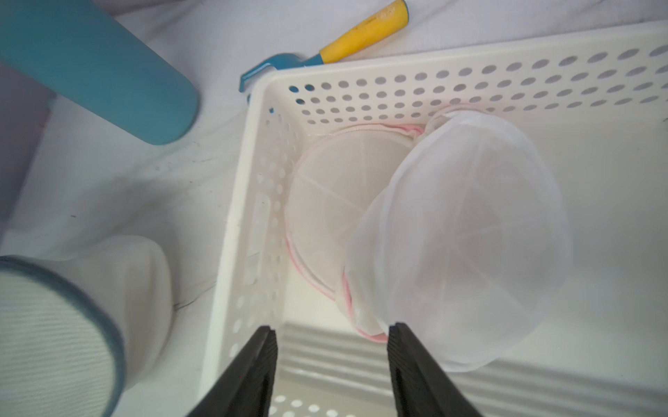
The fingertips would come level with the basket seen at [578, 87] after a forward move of thirteen centimetres.
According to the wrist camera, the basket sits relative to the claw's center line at eight centimetres up.
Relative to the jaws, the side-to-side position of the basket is eighteen centimetres right.
